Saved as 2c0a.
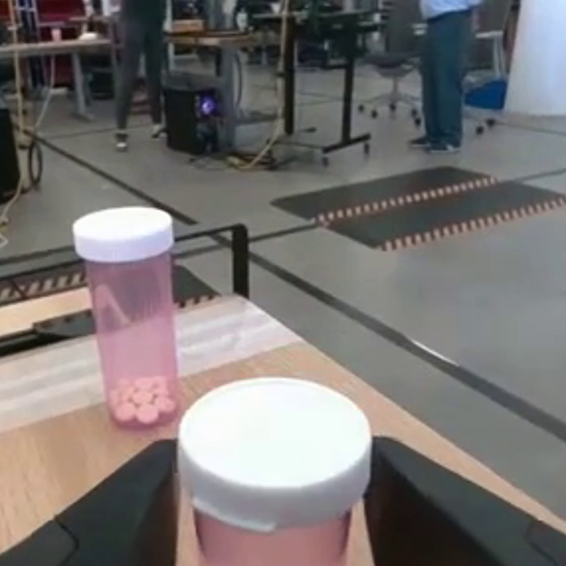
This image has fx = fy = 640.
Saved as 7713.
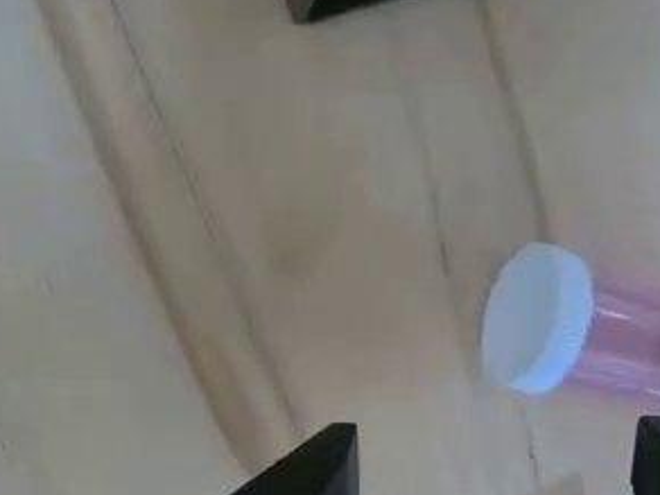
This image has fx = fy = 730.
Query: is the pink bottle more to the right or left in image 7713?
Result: Right
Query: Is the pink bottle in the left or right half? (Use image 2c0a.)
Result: Left
